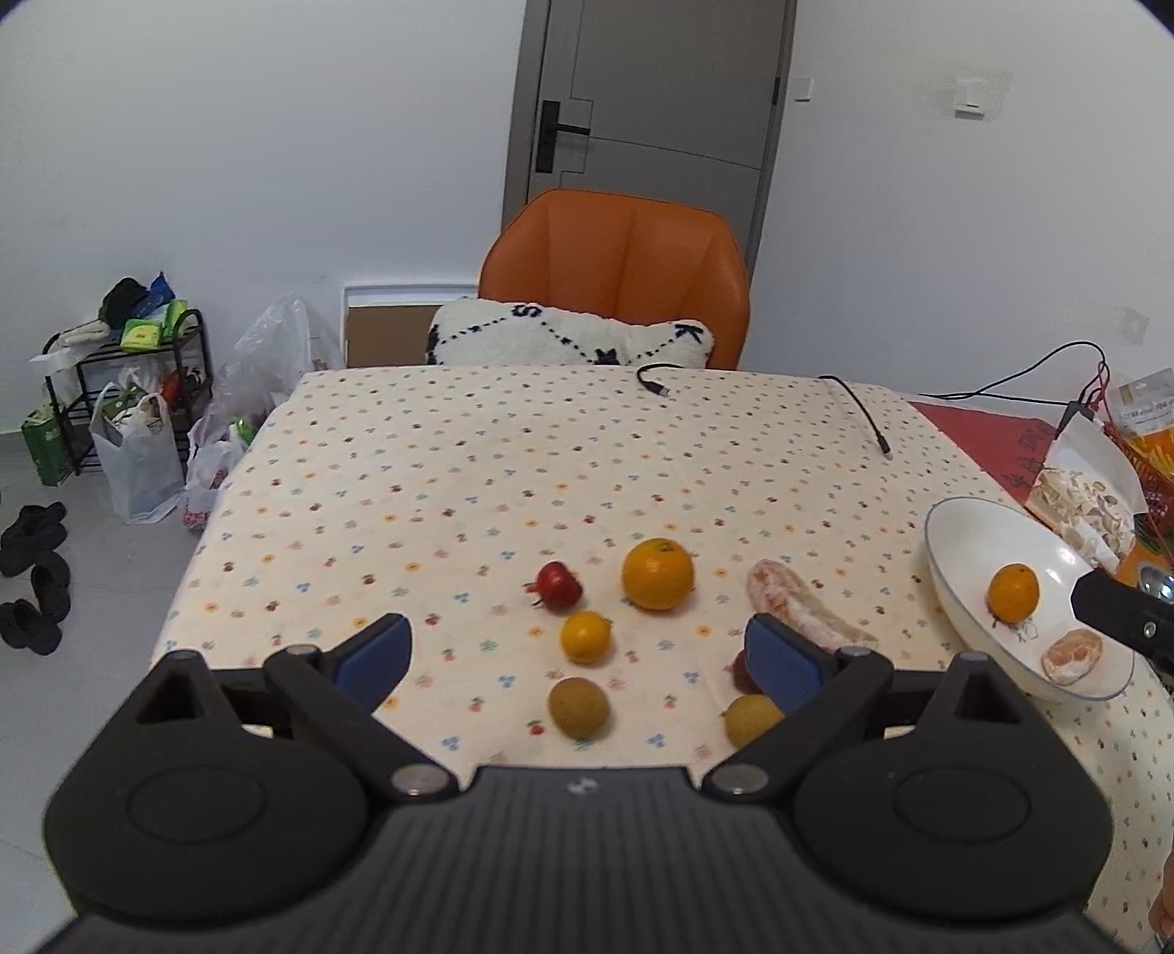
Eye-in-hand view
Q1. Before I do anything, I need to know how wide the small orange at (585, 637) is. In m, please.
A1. Edge to edge, the small orange at (585, 637) spans 0.024 m.

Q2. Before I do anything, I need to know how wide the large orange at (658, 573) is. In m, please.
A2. Edge to edge, the large orange at (658, 573) spans 0.039 m.

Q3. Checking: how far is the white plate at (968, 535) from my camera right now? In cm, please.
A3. The distance from the camera to the white plate at (968, 535) is 35.0 cm.

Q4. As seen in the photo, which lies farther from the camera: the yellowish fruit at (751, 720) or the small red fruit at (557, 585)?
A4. Of the pair the yellowish fruit at (751, 720) and the small red fruit at (557, 585), the one farther out is the small red fruit.

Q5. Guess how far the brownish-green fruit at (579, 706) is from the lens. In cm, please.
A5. The range from the camera to the brownish-green fruit at (579, 706) is 21.2 cm.

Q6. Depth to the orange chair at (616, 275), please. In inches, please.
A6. The orange chair at (616, 275) sits 37.5 in from the camera.

